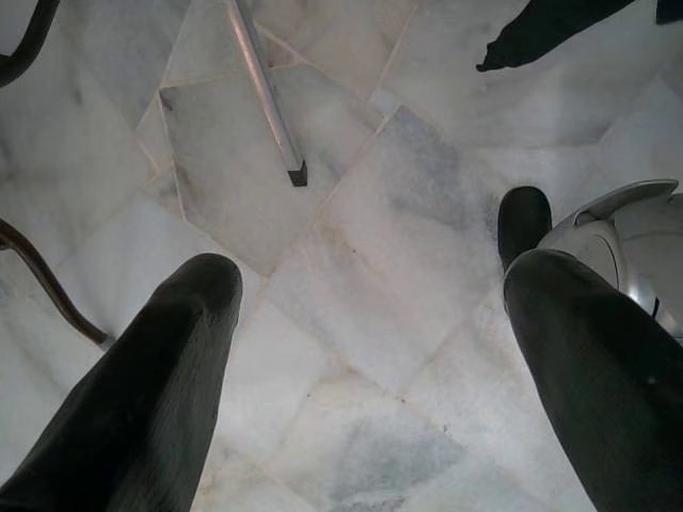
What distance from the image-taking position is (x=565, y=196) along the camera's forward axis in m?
0.571

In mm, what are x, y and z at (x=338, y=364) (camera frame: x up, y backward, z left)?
(-159, -656, 8)

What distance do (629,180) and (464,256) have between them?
0.229 meters

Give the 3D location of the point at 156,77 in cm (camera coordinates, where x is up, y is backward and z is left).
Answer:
(26.9, -62.9, 27.7)

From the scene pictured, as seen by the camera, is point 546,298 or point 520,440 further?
point 520,440

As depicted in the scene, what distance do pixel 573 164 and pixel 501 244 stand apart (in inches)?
5.45

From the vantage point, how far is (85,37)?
0.636 meters

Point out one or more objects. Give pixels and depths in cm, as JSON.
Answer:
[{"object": "marble floor", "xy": [352, 213], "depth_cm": 61.8}]

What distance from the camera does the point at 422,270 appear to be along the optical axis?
615mm

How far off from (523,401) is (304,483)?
0.367 meters

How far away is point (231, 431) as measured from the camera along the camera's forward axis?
0.701 m

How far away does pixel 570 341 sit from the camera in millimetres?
75

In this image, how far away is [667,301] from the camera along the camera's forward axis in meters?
0.203

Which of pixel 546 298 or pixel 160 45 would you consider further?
pixel 160 45

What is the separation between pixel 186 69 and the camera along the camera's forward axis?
620mm

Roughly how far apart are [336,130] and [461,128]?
0.558 ft

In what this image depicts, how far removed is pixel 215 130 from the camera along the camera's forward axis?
628 mm
